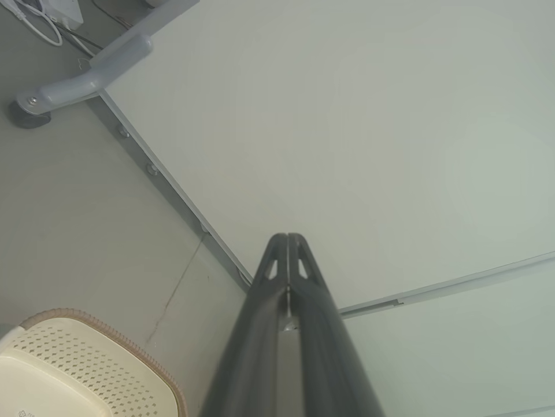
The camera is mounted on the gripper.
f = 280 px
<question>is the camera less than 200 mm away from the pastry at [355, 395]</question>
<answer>I can't see the pastry here.</answer>
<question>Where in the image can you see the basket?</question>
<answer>[67, 371]</answer>
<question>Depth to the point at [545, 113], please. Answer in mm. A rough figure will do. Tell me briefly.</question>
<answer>519 mm from the camera.</answer>
